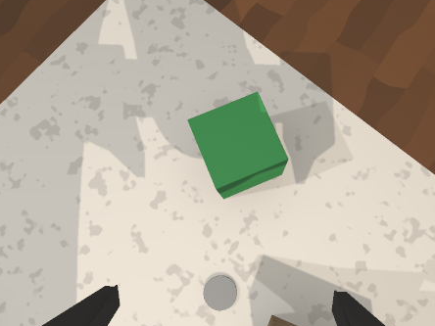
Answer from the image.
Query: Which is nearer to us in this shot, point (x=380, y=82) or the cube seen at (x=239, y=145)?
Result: the cube seen at (x=239, y=145)
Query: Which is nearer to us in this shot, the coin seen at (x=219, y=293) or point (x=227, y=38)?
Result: the coin seen at (x=219, y=293)
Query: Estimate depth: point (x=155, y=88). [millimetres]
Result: 231 millimetres
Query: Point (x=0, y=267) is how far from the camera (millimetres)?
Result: 214 millimetres
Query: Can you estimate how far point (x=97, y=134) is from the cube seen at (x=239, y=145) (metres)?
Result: 0.110 metres
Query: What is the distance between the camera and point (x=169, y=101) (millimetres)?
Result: 228 millimetres
